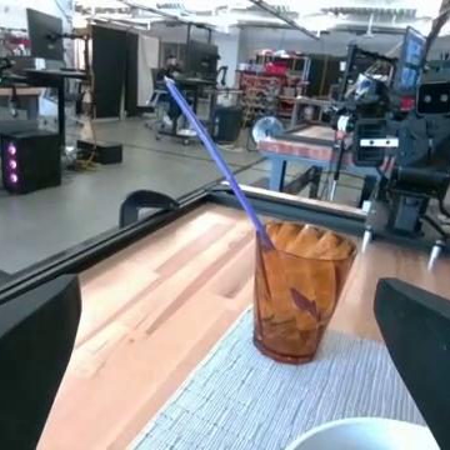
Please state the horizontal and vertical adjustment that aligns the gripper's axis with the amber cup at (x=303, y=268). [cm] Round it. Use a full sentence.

To center the amber cup at (x=303, y=268) on the tool axis, the gripper moves 8 centimetres right and 9 centimetres down.

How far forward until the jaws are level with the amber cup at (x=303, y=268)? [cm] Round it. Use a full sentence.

Along where the gripper points, the separation between its tips and the amber cup at (x=303, y=268) is 21 centimetres.

